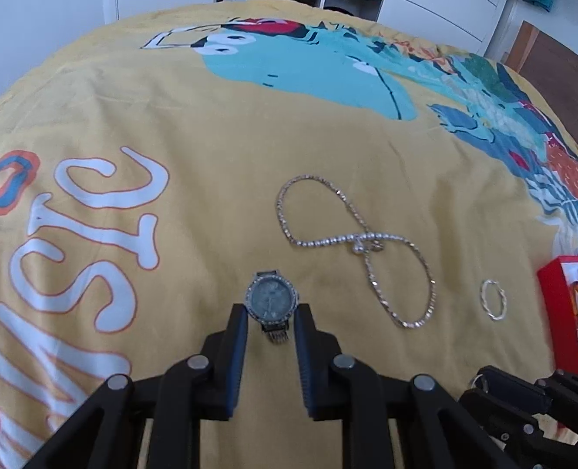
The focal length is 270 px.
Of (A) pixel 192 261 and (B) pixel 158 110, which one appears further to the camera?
(B) pixel 158 110

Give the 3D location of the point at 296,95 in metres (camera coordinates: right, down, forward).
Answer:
(0.010, -0.158, 0.275)

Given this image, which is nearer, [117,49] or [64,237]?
[64,237]

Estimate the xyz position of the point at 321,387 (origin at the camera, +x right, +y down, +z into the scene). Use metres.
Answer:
(0.011, 0.046, 0.071)

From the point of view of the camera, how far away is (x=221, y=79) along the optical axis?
277mm

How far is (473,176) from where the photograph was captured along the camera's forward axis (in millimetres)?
265

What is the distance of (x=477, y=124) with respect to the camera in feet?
1.248

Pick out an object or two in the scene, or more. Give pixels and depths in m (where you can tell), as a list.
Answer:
- wooden floor [570, 71]
- silver chain necklace [362, 244]
- silver wristwatch [272, 299]: 0.116 m
- red jewelry box [570, 314]

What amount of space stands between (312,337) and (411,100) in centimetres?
40.2

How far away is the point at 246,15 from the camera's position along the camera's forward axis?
1.759ft

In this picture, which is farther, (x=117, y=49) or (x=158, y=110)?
(x=117, y=49)

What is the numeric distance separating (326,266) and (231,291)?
0.201ft

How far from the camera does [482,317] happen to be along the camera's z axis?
0.167m

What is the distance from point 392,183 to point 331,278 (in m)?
0.113

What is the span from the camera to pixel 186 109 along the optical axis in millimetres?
231

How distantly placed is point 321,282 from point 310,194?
69mm

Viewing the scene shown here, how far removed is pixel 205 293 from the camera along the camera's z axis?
14.2 cm

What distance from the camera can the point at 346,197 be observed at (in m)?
0.202
